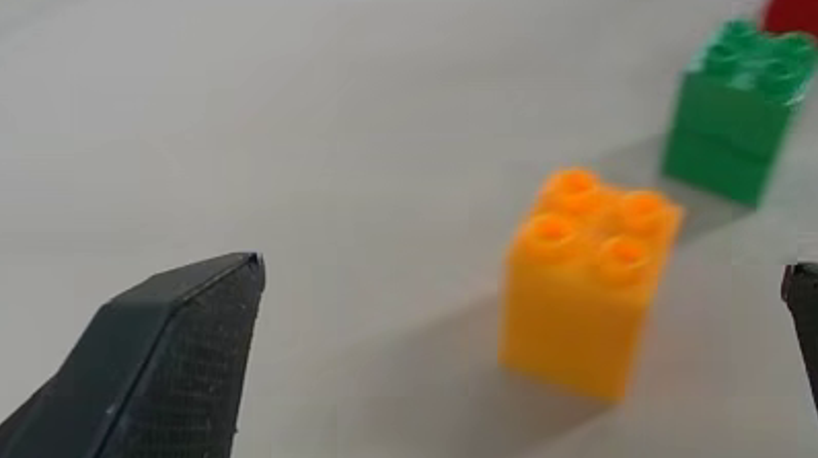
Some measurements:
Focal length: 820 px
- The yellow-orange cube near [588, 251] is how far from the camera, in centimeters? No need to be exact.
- 17 centimeters
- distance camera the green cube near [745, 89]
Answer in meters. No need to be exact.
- 0.21 meters
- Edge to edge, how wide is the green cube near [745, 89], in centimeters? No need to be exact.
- 3 centimeters
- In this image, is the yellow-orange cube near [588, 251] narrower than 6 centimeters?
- yep
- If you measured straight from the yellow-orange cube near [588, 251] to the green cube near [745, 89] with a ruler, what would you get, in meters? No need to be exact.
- 0.08 meters
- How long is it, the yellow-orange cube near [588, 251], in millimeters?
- 47 millimeters
